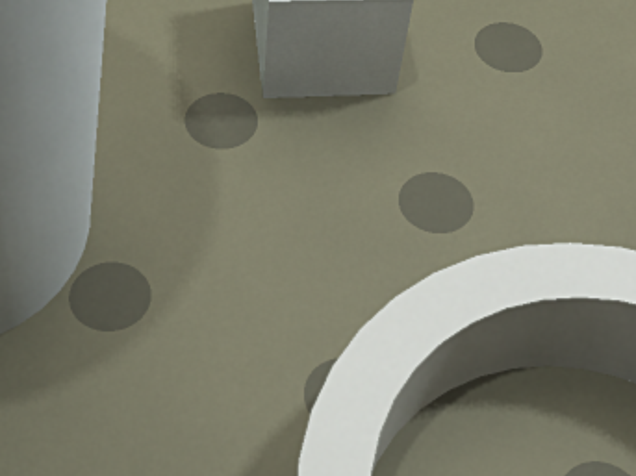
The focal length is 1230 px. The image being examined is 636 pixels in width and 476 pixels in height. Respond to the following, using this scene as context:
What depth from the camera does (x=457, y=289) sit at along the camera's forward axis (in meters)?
0.207

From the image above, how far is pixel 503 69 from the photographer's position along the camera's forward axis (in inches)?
10.61

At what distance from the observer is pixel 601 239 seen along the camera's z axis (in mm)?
245

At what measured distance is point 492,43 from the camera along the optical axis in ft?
0.898

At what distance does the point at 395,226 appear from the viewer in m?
0.243

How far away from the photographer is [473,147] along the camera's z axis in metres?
0.256

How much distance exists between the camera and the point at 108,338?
224 mm

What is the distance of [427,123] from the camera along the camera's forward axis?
0.850ft
